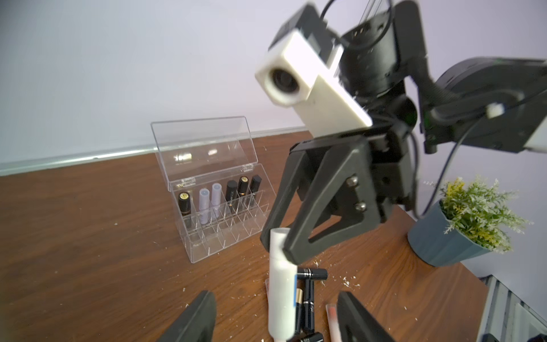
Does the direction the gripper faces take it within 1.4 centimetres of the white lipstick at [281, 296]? no
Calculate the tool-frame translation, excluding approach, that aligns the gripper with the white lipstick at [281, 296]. right 0.4 centimetres, down 2.7 centimetres
